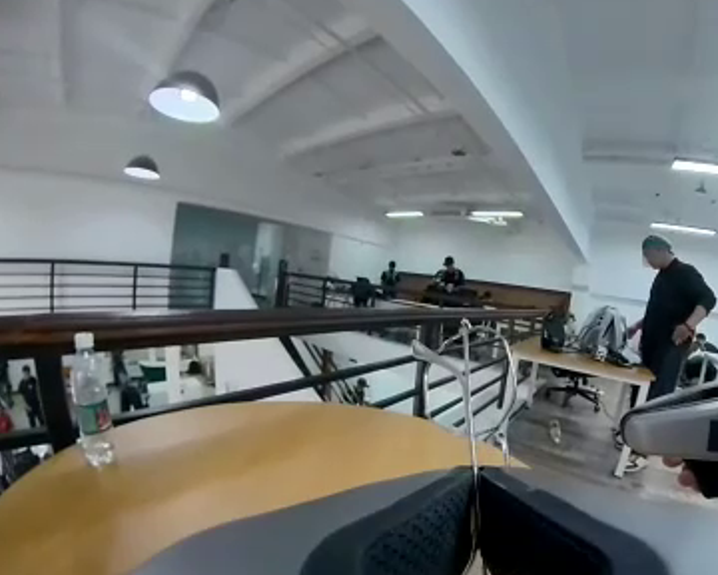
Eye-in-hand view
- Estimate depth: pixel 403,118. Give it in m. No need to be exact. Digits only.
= 4.30
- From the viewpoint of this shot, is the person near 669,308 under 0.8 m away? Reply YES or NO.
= NO.
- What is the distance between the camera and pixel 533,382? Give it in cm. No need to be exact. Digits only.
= 253
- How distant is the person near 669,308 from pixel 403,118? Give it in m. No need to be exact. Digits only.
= 4.26
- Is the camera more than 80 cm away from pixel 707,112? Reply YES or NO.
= YES.
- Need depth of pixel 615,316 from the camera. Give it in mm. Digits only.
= 1722
